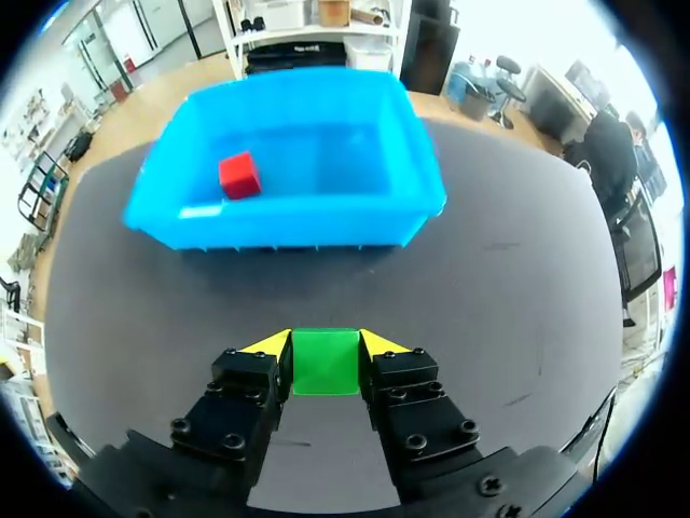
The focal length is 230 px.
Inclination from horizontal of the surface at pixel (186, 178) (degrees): 87 degrees
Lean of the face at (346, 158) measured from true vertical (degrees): 89 degrees
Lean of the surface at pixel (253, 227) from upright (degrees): 6 degrees
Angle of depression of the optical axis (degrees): 72 degrees
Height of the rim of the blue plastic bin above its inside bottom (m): 0.07 m
